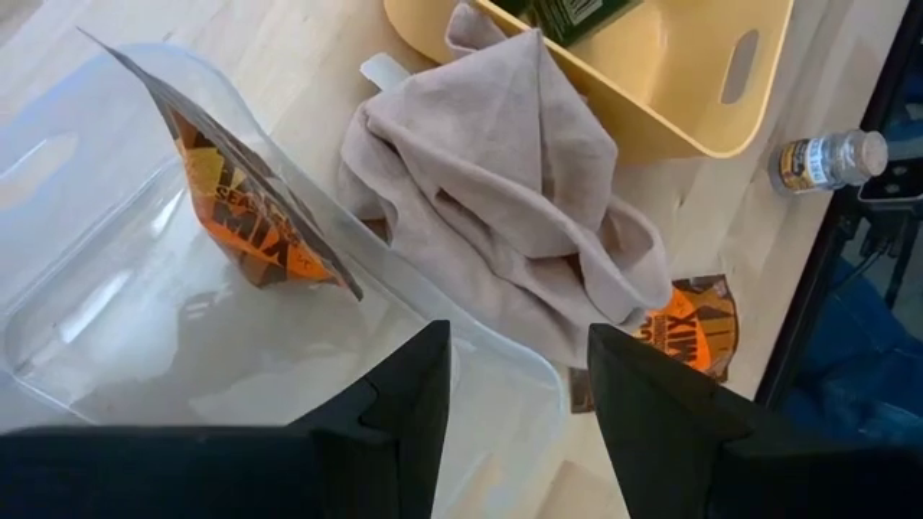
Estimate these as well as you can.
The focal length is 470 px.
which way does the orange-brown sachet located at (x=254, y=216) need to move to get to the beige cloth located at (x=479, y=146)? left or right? Right.
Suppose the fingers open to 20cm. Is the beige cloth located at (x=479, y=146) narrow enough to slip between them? Yes.
